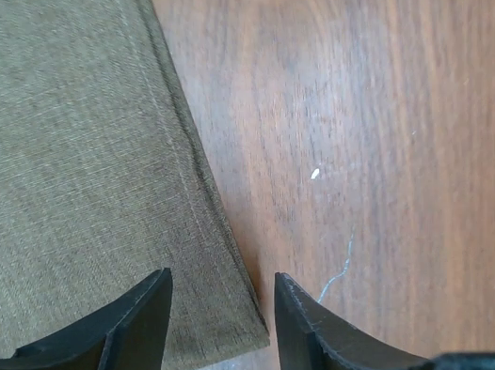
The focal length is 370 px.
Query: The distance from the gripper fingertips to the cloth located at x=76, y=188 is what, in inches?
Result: 3.4 inches.
